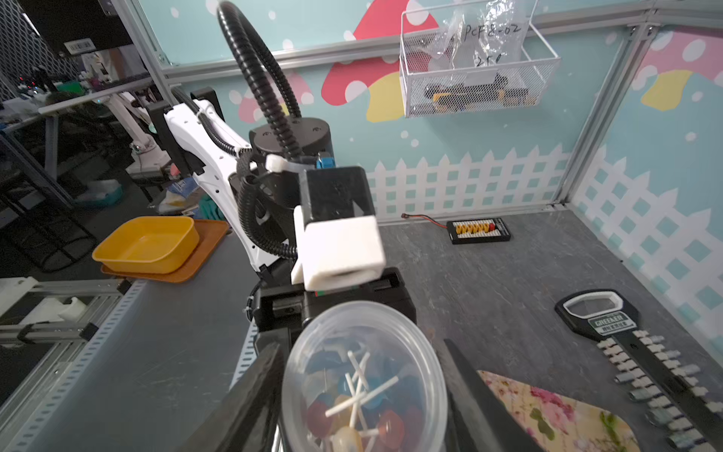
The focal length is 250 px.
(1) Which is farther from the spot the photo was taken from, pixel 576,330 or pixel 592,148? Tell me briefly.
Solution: Checking pixel 576,330 against pixel 592,148, the farther from the camera turns out to be pixel 592,148.
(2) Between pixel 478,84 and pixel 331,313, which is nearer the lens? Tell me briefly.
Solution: In the depth comparison of pixel 331,313 and pixel 478,84, the closer one is pixel 331,313.
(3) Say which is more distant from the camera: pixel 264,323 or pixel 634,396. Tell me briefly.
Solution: Comparing how far pixel 264,323 and pixel 634,396 are from the camera, the farther is pixel 634,396.
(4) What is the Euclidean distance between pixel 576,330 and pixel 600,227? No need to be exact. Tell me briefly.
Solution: The direct distance between pixel 576,330 and pixel 600,227 works out to 14 inches.
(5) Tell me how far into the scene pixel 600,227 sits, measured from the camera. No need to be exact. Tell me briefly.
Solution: Pixel 600,227 sits 26 inches from the camera.
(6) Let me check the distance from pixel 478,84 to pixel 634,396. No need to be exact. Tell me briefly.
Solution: The 3D distance between pixel 478,84 and pixel 634,396 comes to 21 inches.
